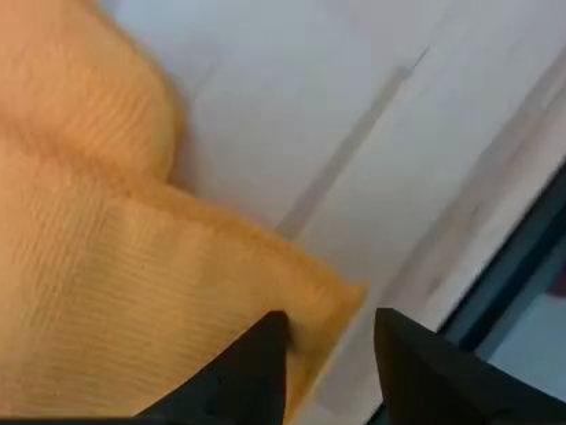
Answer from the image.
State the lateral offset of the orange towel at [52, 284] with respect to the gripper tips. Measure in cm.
6.9 left

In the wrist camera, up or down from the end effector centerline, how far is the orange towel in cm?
1.0 up

